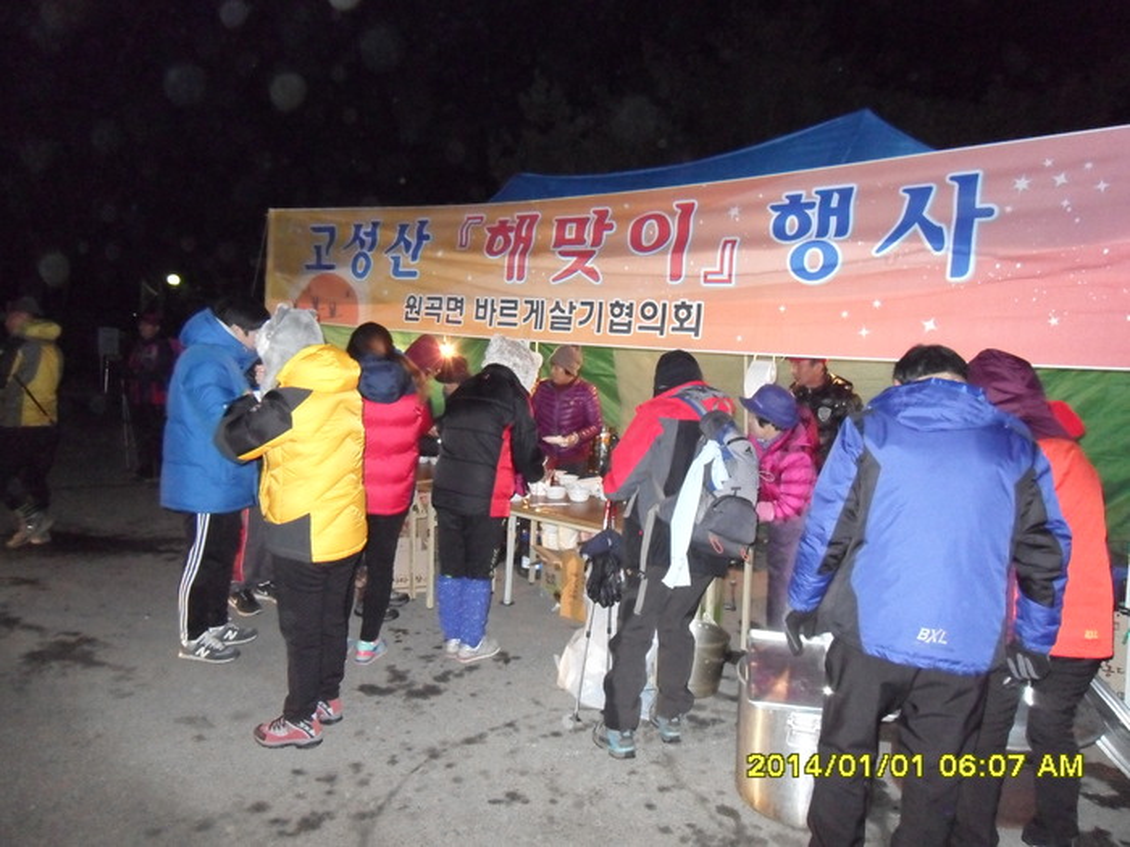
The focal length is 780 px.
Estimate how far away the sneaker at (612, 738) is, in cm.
305.4
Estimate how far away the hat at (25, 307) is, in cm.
510.0
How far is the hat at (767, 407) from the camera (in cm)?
340.0
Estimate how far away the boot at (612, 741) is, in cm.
305.4
